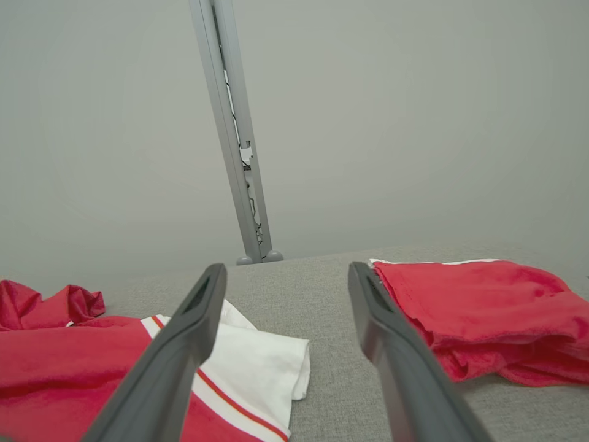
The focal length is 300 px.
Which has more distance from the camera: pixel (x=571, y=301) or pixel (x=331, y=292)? pixel (x=331, y=292)
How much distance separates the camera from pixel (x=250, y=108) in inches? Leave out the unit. 24.6
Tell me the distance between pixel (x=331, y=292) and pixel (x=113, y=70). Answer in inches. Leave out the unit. 23.4
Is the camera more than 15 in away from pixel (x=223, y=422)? No.
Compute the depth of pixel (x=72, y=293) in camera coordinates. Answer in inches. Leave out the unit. 11.5
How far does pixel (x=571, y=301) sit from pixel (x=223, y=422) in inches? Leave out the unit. 10.3
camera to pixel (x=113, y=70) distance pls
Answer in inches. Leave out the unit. 22.9
